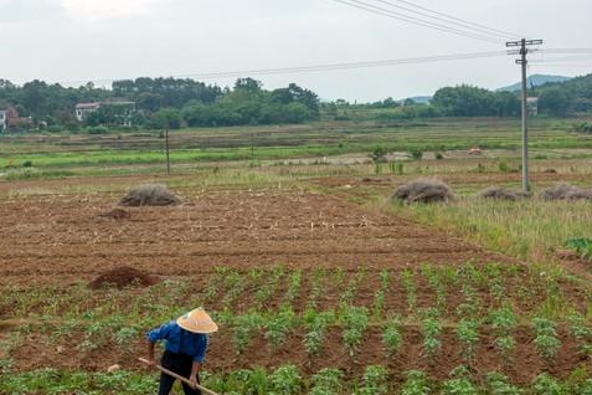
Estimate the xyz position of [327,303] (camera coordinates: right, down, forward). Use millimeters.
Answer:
(513, 1760, 12435)

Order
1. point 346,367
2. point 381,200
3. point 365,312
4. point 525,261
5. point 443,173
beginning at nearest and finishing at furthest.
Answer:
point 346,367, point 365,312, point 525,261, point 381,200, point 443,173

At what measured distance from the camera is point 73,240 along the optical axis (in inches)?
765

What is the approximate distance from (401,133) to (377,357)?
229 feet

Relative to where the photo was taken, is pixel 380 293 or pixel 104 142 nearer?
pixel 380 293

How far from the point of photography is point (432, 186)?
2515 cm

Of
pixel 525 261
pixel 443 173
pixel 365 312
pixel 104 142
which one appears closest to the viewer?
pixel 365 312

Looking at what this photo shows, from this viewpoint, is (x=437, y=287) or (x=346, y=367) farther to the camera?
(x=437, y=287)

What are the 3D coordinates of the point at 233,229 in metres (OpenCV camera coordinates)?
(-1.73, 0.88, 20.79)

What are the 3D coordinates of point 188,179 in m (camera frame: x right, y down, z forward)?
(-5.40, -0.90, 37.31)

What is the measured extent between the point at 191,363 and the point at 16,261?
10732 mm

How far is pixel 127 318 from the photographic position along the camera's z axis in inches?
454

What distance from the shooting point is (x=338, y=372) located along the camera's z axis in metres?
8.34

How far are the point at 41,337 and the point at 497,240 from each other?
37.0ft

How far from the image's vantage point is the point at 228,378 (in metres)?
8.62

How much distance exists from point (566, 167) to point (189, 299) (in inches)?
1280

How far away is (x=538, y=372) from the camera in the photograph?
356 inches

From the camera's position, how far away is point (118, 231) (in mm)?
20783

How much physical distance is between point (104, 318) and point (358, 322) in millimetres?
3977

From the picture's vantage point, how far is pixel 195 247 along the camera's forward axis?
17.9 m

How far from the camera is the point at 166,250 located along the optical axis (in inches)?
695

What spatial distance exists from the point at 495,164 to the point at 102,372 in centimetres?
3623

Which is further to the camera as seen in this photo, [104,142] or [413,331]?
[104,142]
